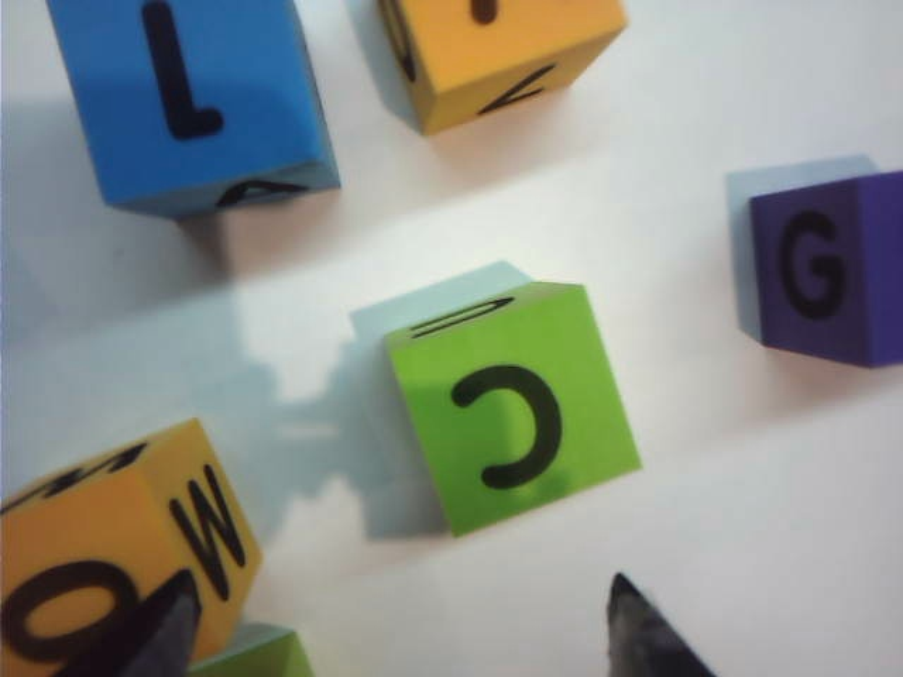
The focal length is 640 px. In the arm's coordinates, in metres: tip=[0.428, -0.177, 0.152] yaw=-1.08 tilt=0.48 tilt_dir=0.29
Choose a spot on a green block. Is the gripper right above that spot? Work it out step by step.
Green block: pixel (505, 380)
Going straight down, the gripper lands at: (397, 443)
Error right in the image ≈ 0.025 m
Error up in the image ≈ 0.026 m
Image right, in the arm's axes = (cos(yaw), sin(yaw)) = (cos(-1.08), sin(-1.08)) = (0.471, -0.882)
Image up, in the arm's axes = (-sin(yaw), cos(yaw)) = (0.882, 0.471)
Move = error right * image right + error up * image up = 0.025 * (0.471, -0.882) + 0.026 * (0.882, 0.471) = (0.035, -0.010) m
Goal = tip + move = (0.428, -0.177) + (0.035, -0.010) = (0.463, -0.187) m
Distance to move = sqrt(0.035^2 + (-0.010)^2) = 0.036 m
Lined up (within 0.02 m)? 0.036 >= 0.02, so no
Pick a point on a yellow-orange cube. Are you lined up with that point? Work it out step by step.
Yellow-orange cube: pixel (102, 529)
Going straight down, the gripper lands at: (397, 443)
Error right in the image ≈ -0.067 m
Error up in the image ≈ -0.009 m
Image right, in the arm's axes = (cos(yaw), sin(yaw)) = (cos(-1.08), sin(-1.08)) = (0.471, -0.882)
Image up, in the arm's axes = (-sin(yaw), cos(yaw)) = (0.882, 0.471)
Move = error right * image right + error up * image up = -0.067 * (0.471, -0.882) + (-0.009) * (0.882, 0.471) = (-0.039, 0.055) m
Goal = tip + move = (0.428, -0.177) + (-0.039, 0.055) = (0.389, -0.122) m
Distance to move = sqrt((-0.039)^2 + 0.055^2) = 0.067 m
Lined up (within 0.02 m)? 0.067 >= 0.02, so no
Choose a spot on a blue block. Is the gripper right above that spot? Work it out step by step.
Blue block: pixel (195, 90)
Going straight down, the gripper lands at: (397, 443)
Error right in the image ≈ -0.047 m
Error up in the image ≈ 0.090 m
Image right, in the arm's axes = (cos(yaw), sin(yaw)) = (cos(-1.08), sin(-1.08)) = (0.471, -0.882)
Image up, in the arm's axes = (-sin(yaw), cos(yaw)) = (0.882, 0.471)
Move = error right * image right + error up * image up = -0.047 * (0.471, -0.882) + 0.090 * (0.882, 0.471) = (0.057, 0.084) m
Goal = tip + move = (0.428, -0.177) + (0.057, 0.084) = (0.485, -0.093) m
Distance to move = sqrt(0.057^2 + 0.084^2) = 0.102 m
Lined up (within 0.02 m)? 0.102 >= 0.02, so no
